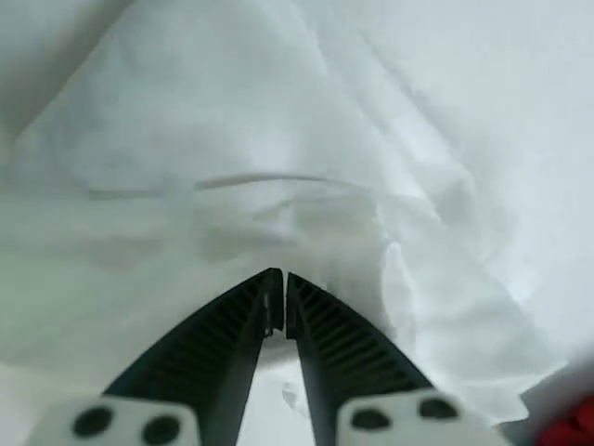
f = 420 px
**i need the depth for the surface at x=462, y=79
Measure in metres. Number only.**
0.133

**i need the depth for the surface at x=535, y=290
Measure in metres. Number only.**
0.167

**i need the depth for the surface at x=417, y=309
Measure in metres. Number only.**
0.167

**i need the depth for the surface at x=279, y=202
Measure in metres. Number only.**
0.149

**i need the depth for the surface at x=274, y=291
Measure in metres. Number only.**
0.124

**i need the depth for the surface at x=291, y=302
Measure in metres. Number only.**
0.122

